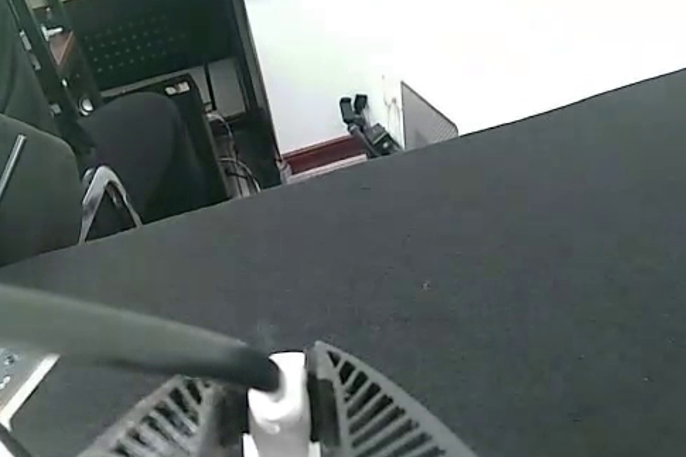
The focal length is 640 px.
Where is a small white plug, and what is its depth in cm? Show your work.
Pixel: (283, 427)
Opposite edges: (248, 416), (310, 416)
Size in the image = 310 − 248 = 62 px
Real size ≈ 1.1 cm
Distance from the camera = focal length × real size / size in the image = 640 × 1.1 / 62 = 11.4 cm
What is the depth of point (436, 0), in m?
1.12
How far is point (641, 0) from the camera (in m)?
0.65
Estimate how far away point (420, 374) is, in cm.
31.6
